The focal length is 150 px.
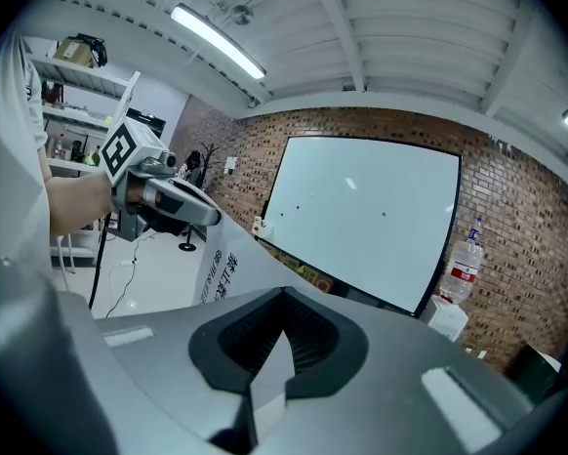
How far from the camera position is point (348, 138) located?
79.9cm

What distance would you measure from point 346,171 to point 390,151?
28.1 cm

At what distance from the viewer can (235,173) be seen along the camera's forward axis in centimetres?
226.5

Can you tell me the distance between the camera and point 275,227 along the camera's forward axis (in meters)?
1.11

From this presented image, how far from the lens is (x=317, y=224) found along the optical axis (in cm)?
91.5

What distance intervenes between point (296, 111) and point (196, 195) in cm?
212.9

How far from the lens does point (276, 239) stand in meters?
1.10

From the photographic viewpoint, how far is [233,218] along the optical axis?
2.24 metres

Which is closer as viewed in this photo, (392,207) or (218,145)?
(392,207)

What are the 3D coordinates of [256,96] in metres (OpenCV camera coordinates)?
(-0.469, -2.152, 1.887)

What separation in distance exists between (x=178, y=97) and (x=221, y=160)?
6.19 metres

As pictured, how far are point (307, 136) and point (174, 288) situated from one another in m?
1.99

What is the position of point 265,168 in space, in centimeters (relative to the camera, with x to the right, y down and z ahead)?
(-24.9, -80.4, 190.8)

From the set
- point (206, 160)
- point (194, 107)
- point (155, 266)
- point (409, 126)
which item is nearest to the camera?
point (409, 126)

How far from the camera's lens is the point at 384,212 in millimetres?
688

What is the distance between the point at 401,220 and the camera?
634 millimetres

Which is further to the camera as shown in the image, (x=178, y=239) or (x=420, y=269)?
(x=178, y=239)
